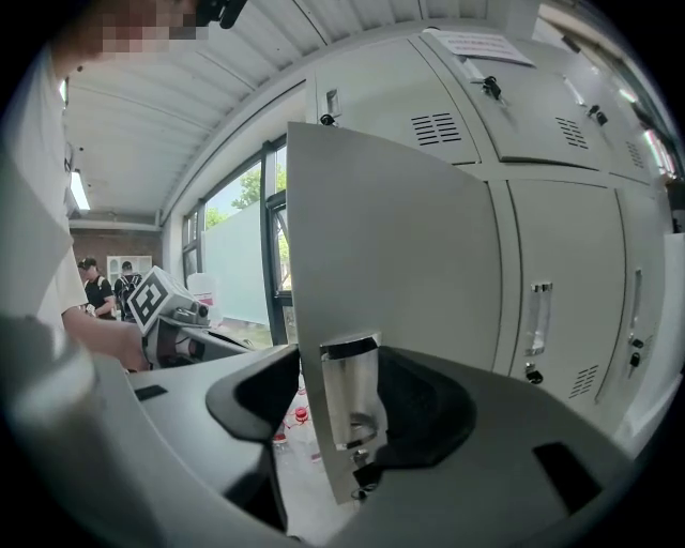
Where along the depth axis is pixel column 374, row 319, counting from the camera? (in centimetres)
9.8
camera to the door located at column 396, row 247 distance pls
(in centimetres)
10.2
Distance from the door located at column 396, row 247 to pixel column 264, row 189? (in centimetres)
151.9
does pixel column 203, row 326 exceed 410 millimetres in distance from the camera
No
